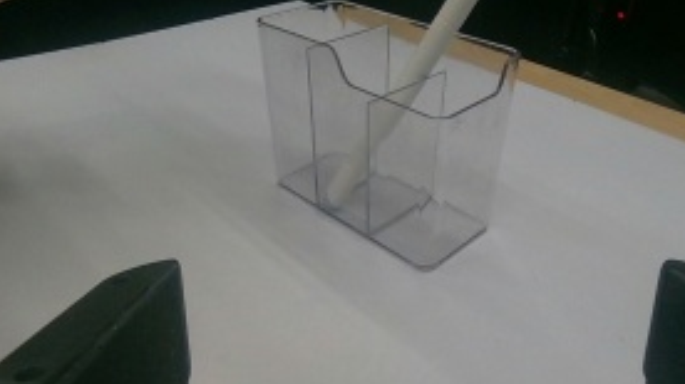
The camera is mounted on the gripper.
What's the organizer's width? 13.1 cm.
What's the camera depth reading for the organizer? 23.2 cm.
